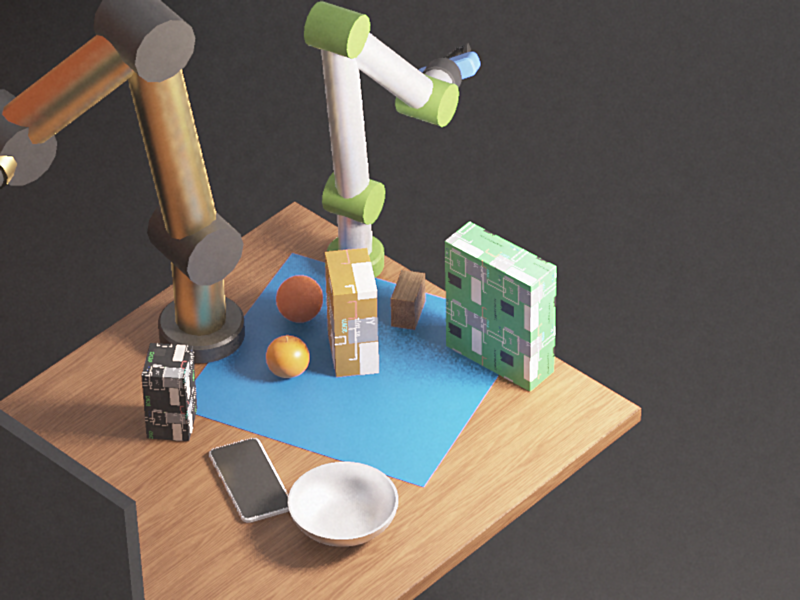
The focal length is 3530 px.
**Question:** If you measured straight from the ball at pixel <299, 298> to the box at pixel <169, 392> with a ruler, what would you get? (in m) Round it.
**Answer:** 0.3 m.

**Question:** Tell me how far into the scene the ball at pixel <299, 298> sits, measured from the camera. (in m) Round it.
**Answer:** 5.3 m.

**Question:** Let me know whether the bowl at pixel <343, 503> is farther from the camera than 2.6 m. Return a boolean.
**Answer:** True

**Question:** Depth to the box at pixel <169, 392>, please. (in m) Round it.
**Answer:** 5.1 m.

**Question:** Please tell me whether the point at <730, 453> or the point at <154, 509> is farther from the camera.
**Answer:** The point at <730, 453>.

